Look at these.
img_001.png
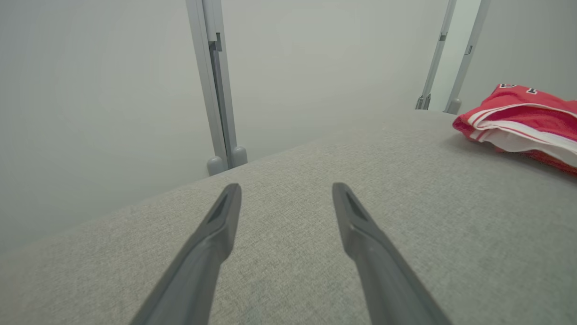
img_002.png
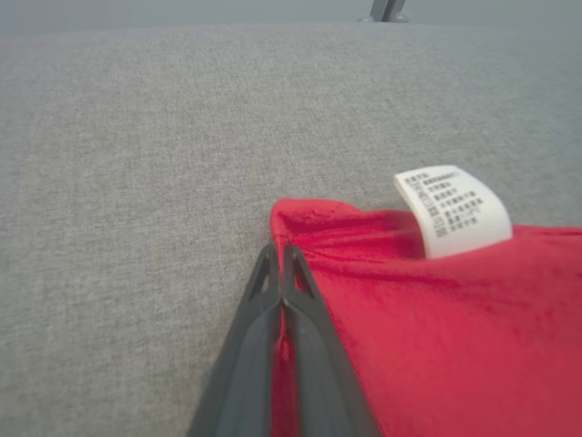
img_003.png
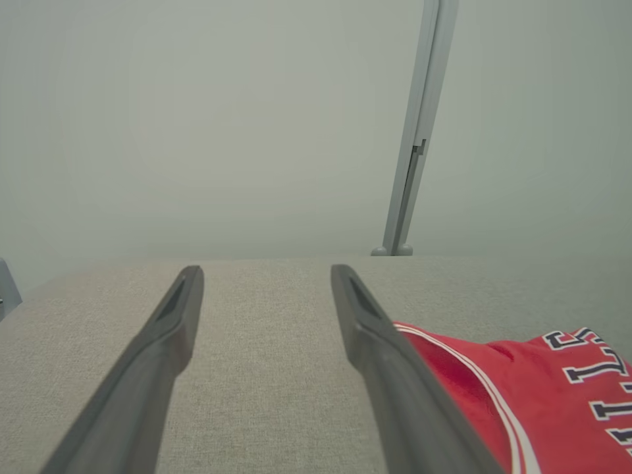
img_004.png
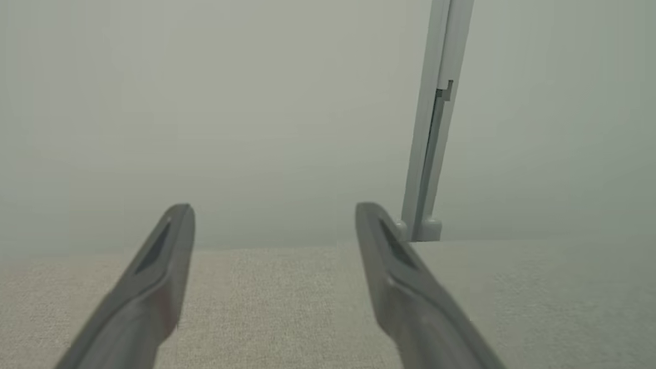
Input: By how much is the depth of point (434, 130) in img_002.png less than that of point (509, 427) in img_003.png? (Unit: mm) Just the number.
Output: 66
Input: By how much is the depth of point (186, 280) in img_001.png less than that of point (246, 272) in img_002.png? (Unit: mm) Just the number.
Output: 40
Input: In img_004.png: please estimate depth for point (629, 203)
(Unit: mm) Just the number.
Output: 888
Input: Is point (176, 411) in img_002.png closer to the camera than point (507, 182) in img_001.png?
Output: Yes
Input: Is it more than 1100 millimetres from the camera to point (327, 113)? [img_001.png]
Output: No
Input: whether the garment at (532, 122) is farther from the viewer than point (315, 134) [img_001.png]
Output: No
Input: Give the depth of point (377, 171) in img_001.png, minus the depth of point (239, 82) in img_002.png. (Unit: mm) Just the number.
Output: 110
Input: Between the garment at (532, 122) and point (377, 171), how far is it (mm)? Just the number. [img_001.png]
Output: 204
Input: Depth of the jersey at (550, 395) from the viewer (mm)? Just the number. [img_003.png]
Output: 251
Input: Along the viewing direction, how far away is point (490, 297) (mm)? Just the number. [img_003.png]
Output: 428
